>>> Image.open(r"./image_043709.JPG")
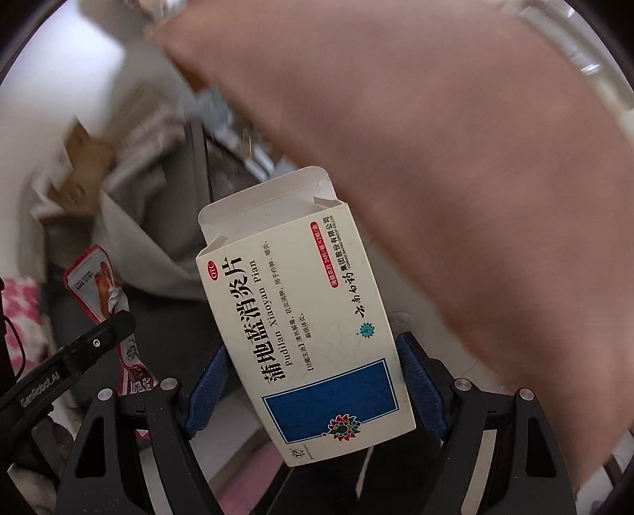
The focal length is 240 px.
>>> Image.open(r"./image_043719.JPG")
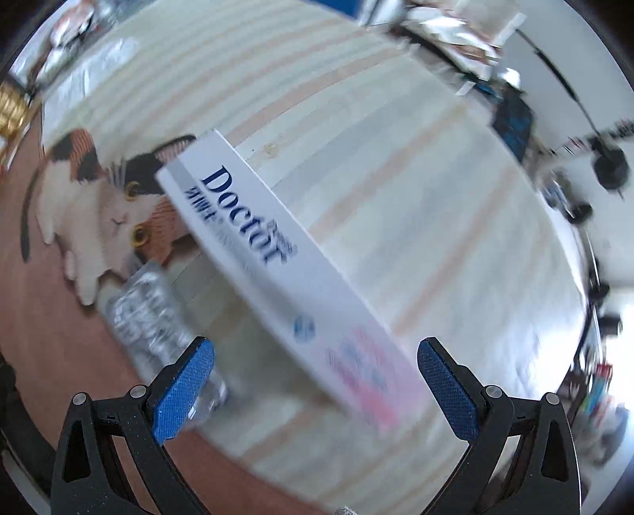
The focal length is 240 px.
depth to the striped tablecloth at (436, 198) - 18 centimetres
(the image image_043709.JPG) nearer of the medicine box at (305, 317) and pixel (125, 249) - the medicine box at (305, 317)
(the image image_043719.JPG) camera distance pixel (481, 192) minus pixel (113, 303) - 5 centimetres
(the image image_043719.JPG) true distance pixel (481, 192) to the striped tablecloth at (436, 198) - 6 centimetres
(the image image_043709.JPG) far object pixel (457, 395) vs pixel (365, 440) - pixel (365, 440)
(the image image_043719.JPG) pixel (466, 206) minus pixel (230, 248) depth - 6 centimetres
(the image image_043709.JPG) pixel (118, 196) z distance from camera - 38 centimetres
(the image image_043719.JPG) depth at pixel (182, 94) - 16 centimetres
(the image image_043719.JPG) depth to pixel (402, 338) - 16 centimetres
